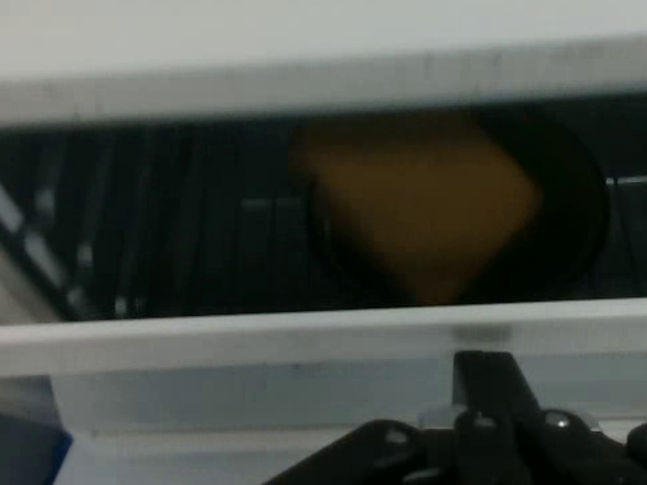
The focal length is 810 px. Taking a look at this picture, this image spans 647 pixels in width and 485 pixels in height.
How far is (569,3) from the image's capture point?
20.1 centimetres

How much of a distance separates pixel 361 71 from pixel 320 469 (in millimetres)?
113

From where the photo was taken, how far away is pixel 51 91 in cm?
21.2

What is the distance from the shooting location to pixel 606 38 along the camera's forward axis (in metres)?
0.20

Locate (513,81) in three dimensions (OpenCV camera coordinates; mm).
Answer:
(48, -41, 204)

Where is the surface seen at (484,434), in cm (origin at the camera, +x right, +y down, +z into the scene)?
(2.6, 3.1, 12.8)

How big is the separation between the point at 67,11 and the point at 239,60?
0.05m

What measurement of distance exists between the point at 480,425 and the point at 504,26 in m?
0.11

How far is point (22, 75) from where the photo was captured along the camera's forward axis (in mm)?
211

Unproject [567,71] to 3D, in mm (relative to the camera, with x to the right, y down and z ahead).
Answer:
(61, -43, 202)

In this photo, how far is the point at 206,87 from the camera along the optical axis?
0.21 m

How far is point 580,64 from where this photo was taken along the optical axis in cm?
20.0

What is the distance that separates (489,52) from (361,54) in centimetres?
3.2

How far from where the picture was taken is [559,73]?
202mm

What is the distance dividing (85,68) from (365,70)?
71 mm

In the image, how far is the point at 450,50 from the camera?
0.20 metres

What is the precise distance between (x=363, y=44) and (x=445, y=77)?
22 mm

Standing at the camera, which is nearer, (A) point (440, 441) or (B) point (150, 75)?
(A) point (440, 441)

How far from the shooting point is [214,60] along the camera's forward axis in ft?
0.68
